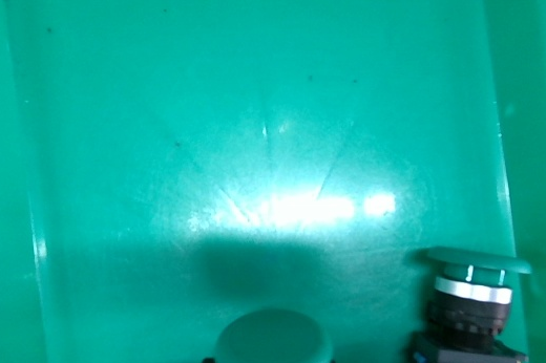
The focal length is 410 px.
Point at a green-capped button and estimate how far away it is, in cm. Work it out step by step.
Position in the image: (272, 349)
Opposite edges: (215, 350), (332, 350)
Size in the image = 332 − 215 = 117 px
Real size ≈ 3.9 cm
Depth = focal length × real size ÷ size in the image = 410 × 3.9 ÷ 117 = 13.7 cm
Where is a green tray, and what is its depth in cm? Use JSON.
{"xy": [191, 156], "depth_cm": 17.9}
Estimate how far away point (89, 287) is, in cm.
17.6
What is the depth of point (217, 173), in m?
0.179
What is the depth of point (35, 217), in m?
0.175
